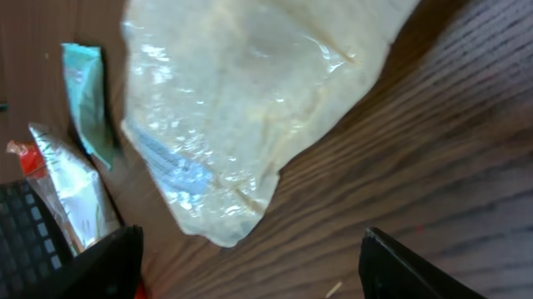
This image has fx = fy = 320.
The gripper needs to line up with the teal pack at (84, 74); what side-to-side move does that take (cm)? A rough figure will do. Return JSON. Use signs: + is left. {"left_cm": 16}
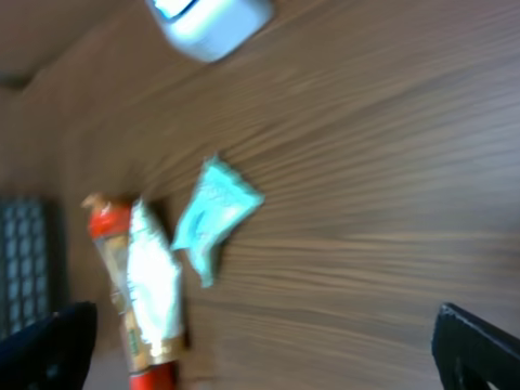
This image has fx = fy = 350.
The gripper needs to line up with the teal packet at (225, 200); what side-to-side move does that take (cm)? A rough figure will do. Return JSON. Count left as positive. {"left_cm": 4}
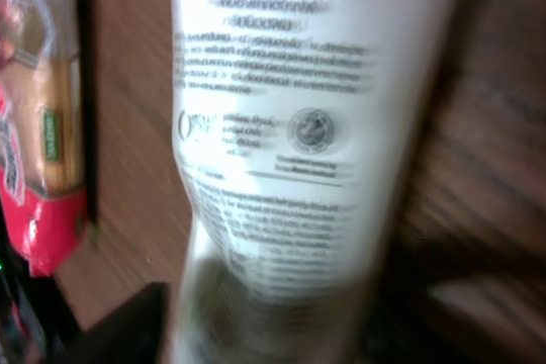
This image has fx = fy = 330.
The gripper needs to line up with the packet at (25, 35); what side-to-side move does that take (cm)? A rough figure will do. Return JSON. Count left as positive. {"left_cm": 12}
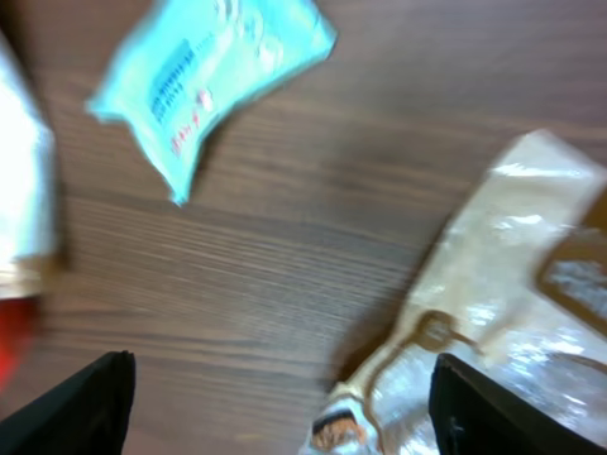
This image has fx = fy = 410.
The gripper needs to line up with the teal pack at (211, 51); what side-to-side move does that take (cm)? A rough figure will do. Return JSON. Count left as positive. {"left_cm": 3}
